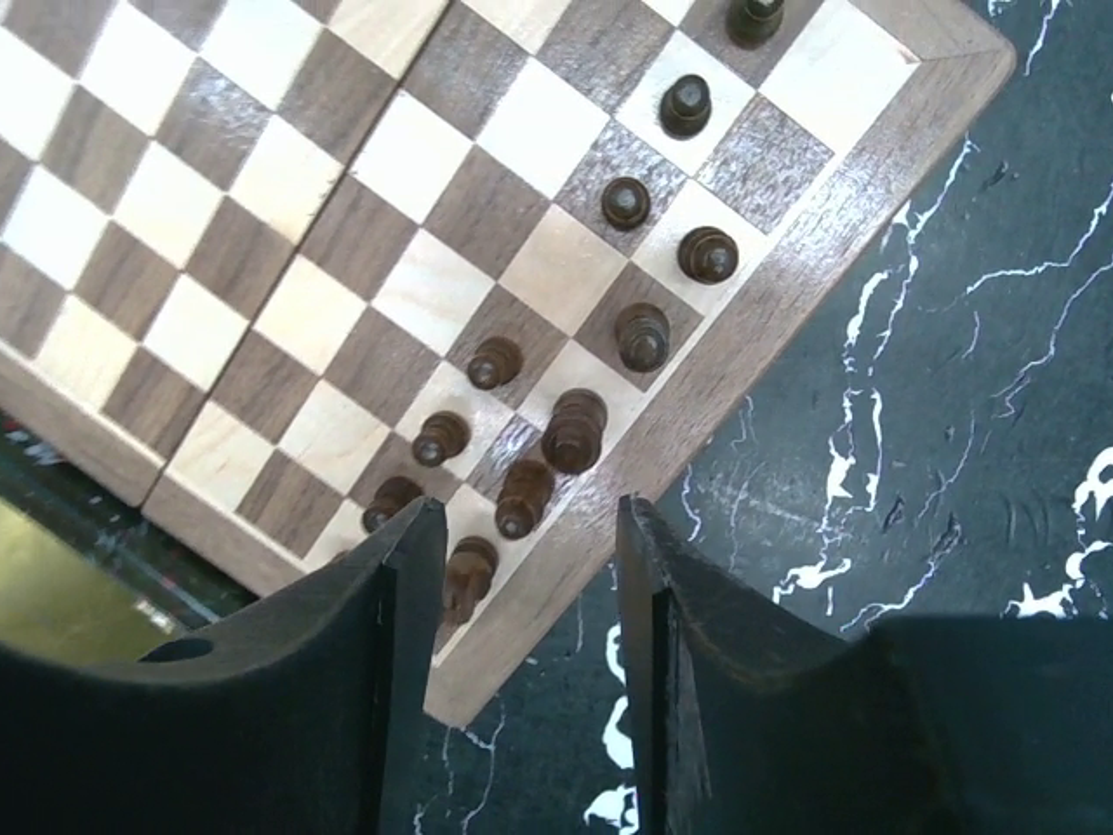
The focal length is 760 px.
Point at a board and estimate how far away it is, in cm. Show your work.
Pixel: (459, 251)
Opposite edges: (381, 115), (731, 406)
Apparent size = √((731 − 381)² + (406 − 115)²) = 455 px
Actual size ≈ 14.2 cm
Depth = focal length × actual size ÷ apparent size = 760 × 14.2 ÷ 455 = 23.7 cm
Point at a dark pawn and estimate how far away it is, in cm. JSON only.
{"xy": [686, 100], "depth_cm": 19.8}
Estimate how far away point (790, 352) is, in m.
0.26
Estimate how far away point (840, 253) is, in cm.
22.9
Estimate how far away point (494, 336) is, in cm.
24.4
